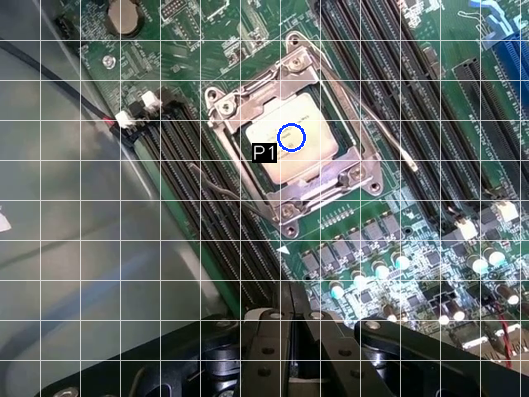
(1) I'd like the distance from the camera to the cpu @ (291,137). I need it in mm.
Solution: 183
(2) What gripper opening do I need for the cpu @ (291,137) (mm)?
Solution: 43
